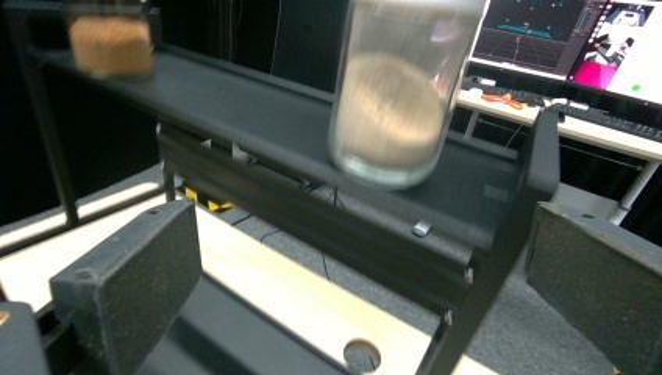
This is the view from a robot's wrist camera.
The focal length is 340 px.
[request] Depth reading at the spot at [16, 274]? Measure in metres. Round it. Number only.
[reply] 0.4
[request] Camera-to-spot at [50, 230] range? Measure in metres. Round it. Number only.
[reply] 0.5
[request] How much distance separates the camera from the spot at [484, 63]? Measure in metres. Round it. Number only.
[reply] 2.3
